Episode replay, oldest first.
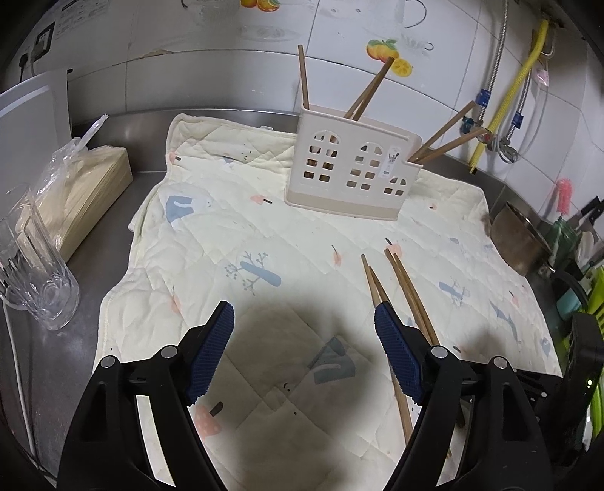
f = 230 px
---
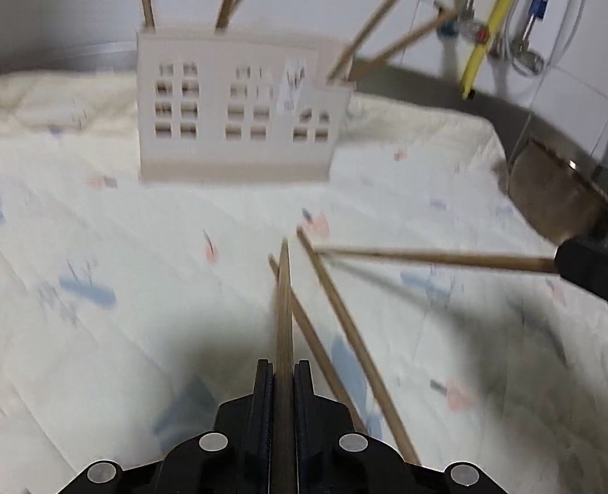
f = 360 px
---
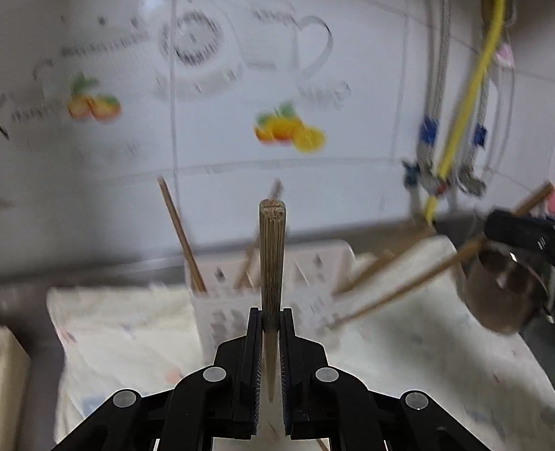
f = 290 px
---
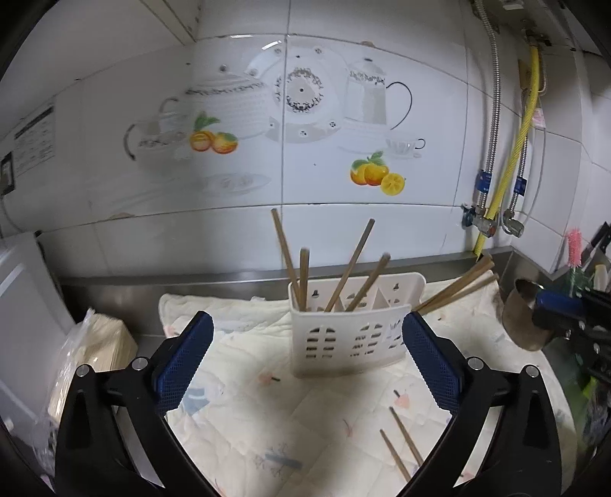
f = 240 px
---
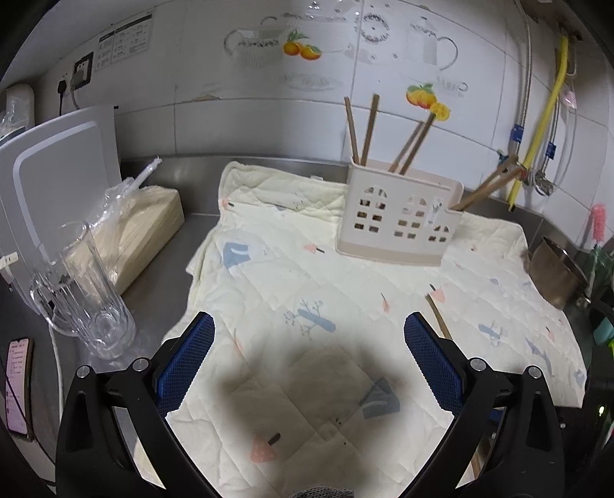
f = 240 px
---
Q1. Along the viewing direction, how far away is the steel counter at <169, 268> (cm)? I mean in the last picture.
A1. 31 centimetres.

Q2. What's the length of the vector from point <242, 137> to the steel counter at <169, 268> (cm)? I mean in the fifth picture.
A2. ~26 centimetres

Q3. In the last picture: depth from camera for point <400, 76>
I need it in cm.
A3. 32 centimetres from the camera.

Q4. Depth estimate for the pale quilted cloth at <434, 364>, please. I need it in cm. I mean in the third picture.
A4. 35 centimetres.

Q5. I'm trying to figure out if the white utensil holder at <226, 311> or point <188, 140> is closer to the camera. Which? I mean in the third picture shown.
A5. the white utensil holder at <226, 311>

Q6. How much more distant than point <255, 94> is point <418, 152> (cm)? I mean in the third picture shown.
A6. Just about 13 centimetres.

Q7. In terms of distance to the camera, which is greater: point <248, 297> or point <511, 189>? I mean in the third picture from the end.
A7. The more distant is point <511, 189>.

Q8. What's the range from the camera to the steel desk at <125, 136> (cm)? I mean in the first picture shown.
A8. Roughly 30 centimetres from the viewpoint.

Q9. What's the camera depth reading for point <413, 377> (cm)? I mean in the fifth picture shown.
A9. Somewhere near 20 centimetres.

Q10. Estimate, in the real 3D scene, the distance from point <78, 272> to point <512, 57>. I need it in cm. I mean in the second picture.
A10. 62 centimetres

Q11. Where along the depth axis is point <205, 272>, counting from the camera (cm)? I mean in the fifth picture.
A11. 28 centimetres or so.

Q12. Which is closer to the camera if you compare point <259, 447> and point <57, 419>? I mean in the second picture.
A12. Point <259, 447>, by the look of it.

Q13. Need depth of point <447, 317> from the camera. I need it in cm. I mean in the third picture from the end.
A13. About 43 centimetres.

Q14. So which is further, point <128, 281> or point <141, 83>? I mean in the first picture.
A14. Point <141, 83> is deeper.

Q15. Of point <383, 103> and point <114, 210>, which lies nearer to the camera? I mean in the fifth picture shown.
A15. The closer one is point <114, 210>.

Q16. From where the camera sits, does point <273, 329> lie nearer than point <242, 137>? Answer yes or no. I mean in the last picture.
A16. yes

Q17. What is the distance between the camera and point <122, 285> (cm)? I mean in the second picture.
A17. That's 22 centimetres.

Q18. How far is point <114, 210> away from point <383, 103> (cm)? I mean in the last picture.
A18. Estimated: 47 centimetres.

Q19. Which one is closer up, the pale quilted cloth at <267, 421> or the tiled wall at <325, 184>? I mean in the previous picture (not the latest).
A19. The pale quilted cloth.

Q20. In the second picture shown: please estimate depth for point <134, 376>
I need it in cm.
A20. That's 17 centimetres.

